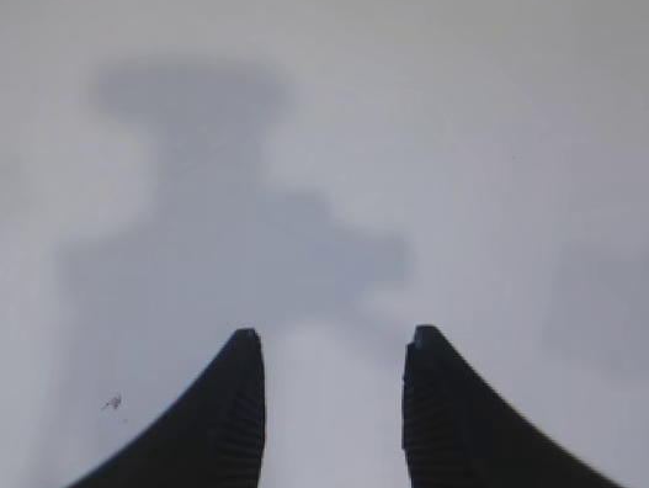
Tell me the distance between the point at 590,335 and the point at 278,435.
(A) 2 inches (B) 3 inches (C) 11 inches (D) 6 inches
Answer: D
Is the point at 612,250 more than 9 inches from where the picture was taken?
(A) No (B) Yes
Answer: B
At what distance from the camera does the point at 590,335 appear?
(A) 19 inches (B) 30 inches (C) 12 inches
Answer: C
